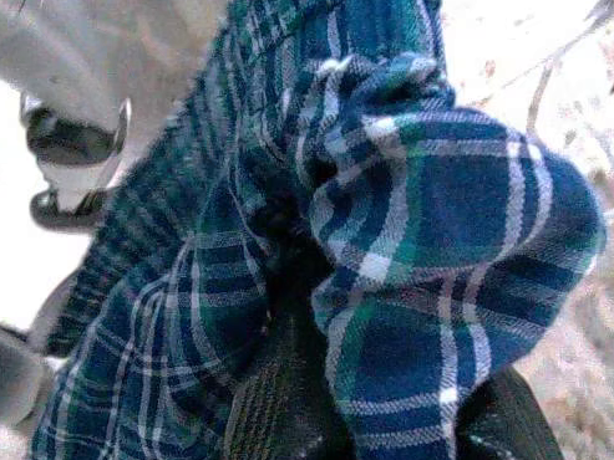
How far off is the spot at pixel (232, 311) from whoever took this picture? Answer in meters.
0.08 meters
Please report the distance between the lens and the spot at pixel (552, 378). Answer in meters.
0.99 meters
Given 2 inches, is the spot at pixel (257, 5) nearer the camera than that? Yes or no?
no
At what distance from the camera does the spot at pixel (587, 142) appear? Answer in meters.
1.23 meters
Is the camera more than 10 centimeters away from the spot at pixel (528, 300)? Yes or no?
no
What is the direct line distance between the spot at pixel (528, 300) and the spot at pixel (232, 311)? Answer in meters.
0.04 meters
